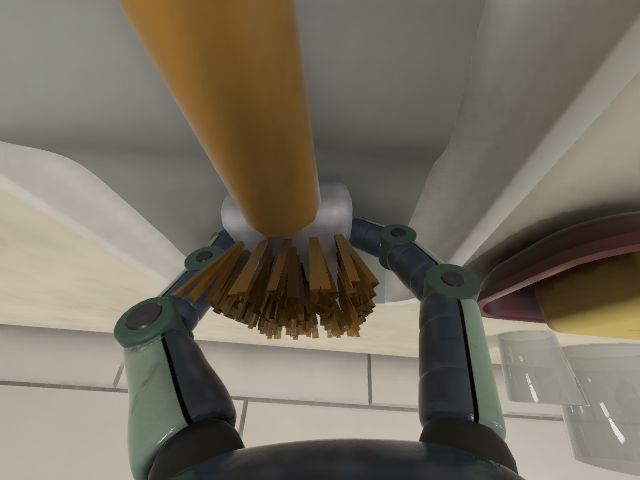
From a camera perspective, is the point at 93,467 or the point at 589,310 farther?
the point at 93,467

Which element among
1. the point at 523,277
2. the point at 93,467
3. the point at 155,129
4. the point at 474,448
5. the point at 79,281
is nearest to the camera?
the point at 474,448

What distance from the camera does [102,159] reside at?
0.08 meters

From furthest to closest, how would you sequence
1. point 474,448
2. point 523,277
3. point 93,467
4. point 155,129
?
point 93,467 → point 523,277 → point 155,129 → point 474,448

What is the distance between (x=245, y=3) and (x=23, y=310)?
0.47 meters

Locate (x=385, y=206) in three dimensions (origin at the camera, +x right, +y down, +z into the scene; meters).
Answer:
(0.023, -0.012, 0.092)

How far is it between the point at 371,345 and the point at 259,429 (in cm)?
21.6

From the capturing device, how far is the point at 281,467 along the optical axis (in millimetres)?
29

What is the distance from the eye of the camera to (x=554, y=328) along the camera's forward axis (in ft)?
0.42

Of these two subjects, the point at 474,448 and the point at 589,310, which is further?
the point at 589,310

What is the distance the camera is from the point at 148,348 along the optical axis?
5.1cm

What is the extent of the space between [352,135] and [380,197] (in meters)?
0.03

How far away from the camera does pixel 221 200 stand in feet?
0.31

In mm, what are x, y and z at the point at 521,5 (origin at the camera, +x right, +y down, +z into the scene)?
(35, -41, 46)

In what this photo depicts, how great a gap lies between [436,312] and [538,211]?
7.8cm

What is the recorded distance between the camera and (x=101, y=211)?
104mm

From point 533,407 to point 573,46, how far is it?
2.039ft

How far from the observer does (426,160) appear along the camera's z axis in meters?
0.07

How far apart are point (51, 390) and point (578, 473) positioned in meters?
0.83

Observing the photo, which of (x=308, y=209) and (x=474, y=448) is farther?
(x=308, y=209)

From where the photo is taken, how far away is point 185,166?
8.1 centimetres

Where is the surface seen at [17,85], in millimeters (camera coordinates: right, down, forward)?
(-60, -30, 51)

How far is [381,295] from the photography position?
155 mm
